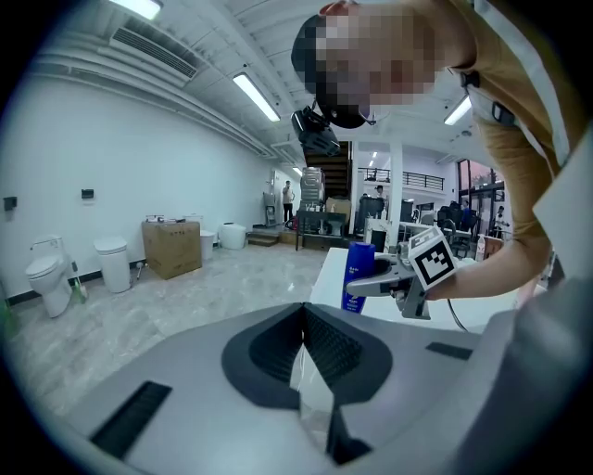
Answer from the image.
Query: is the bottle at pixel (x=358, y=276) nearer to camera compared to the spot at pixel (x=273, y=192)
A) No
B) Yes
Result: B
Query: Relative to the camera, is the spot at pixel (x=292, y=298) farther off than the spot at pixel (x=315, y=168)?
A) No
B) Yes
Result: A
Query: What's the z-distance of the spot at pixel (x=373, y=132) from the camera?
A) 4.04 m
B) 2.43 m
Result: B
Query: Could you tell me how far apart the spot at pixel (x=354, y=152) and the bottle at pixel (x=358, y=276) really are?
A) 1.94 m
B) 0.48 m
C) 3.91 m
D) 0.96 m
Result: C
